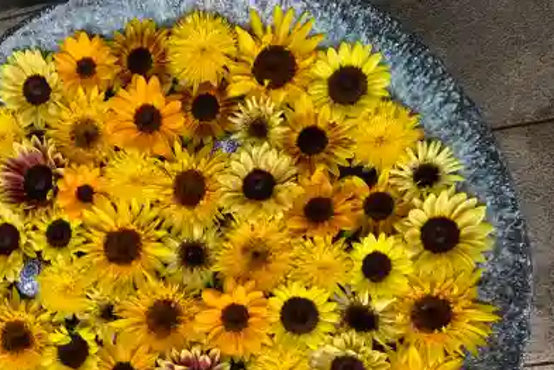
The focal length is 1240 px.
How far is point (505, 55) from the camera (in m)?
2.02
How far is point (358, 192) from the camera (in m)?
1.56
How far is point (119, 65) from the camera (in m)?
1.67
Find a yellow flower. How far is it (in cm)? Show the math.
Location: (274, 57)
Edges: (237, 96), (306, 17)
Apparent size = √((306 - 237)² + (96 - 17)²) = 105 px
Actual size ≈ 13.5 cm
Distance = focal length × actual size / apparent size = 1240 × 13.5 / 105 = 159.4 cm
